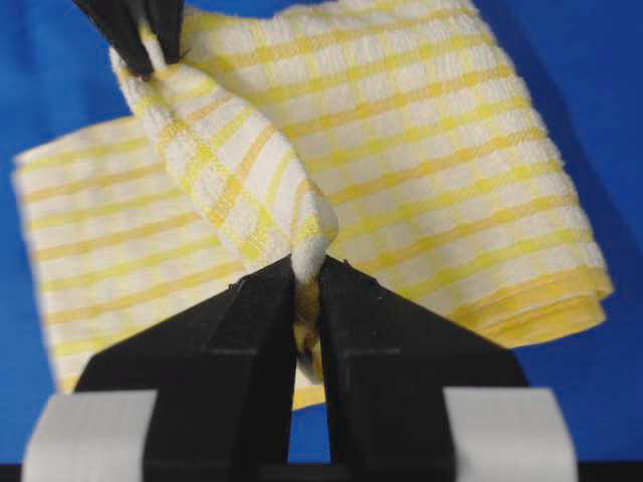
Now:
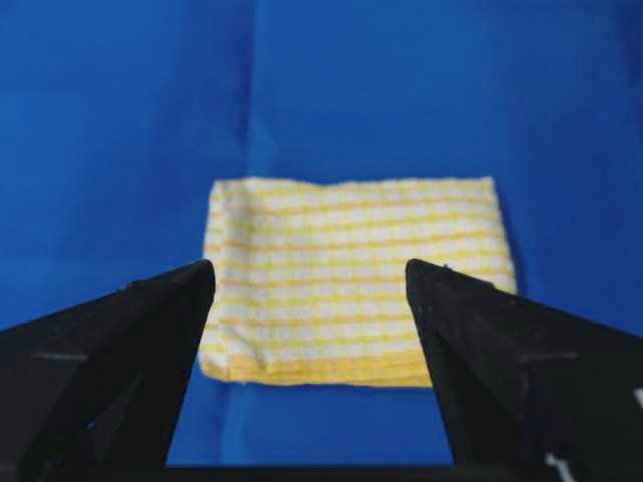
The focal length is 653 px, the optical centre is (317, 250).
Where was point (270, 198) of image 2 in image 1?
[81, 160]
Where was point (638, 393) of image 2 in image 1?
on the gripper
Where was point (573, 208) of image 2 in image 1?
[537, 24]
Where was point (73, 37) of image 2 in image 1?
out of view
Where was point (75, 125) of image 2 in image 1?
out of view
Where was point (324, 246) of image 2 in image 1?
[176, 210]
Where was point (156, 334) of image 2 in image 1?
on the gripper
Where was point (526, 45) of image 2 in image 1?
out of view
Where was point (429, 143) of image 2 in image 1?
out of view
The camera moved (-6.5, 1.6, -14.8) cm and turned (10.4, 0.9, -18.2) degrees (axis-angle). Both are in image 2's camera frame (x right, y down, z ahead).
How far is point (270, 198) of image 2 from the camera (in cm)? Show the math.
Same point in image 1: (81, 160)
Lens distortion: small
Corrected for the turn = (81, 160) rotated by (-10.4, -0.9, 18.2) degrees = (95, 207)
Parallax in x = 95 - 270 = -175 px
Pixels from centre = 95 - 317 = -222 px
Depth = (focal length * move right - pixels from centre * move ahead) / parallax = (653 * (-6.5) - (-222) * (-14.8)) / (-175) = (-4244.5 - 3285.6) / (-175) = -7530.1 / (-175) = 43.0 cm
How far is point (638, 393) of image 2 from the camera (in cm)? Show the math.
Same point in image 1: it moves with the camera, so can't triangulate
Depth: about 7.7 cm
